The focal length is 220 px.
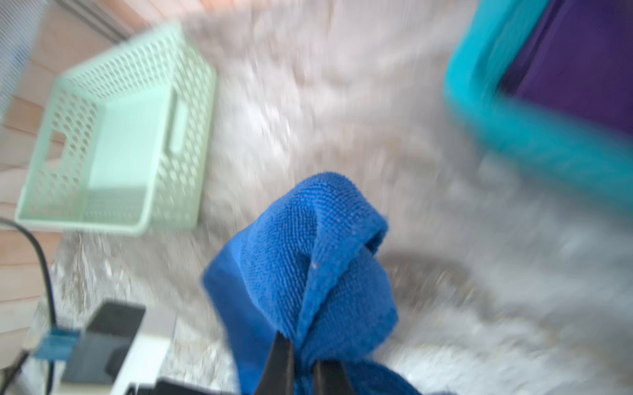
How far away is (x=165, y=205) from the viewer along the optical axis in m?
0.26

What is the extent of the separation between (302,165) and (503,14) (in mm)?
200

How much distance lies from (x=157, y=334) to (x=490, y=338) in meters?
0.24

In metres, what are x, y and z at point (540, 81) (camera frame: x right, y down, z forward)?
(0.164, -0.072, 0.151)

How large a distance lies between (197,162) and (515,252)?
13.87 inches

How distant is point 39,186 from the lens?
383mm

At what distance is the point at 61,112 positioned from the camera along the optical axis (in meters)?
0.41

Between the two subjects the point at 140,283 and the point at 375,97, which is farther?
the point at 140,283

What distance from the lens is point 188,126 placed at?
0.938ft

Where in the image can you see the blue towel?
[308, 256]

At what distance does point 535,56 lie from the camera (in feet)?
0.54

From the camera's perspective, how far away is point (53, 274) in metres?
0.45

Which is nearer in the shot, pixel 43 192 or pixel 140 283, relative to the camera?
pixel 140 283

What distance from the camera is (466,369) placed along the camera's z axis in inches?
7.12

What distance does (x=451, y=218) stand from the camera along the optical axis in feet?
0.67

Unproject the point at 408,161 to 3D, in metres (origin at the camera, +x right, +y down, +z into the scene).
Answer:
(0.110, -0.032, 0.229)

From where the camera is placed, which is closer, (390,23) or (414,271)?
(414,271)

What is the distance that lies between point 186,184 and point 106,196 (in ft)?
0.85
